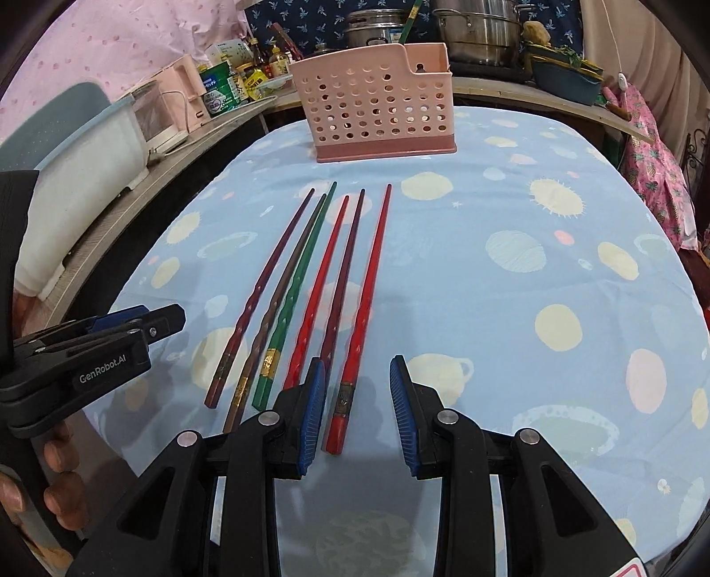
(1) Nearer to camera: point (165,204), or the pink perforated utensil holder @ (377,111)?
Solution: pink perforated utensil holder @ (377,111)
(2) Nearer to camera: point (292,151), or point (519,261)?
Solution: point (519,261)
(3) Nearer to camera: point (432,341), or point (218,280)?
Solution: point (432,341)
(4) Nearer to camera: point (288,129), or point (130,361)?
Solution: point (130,361)
(5) What's the length of the vector from point (165,204) to the pink perforated utensil holder @ (377,111) (cm)? Number only.
Solution: 57.6
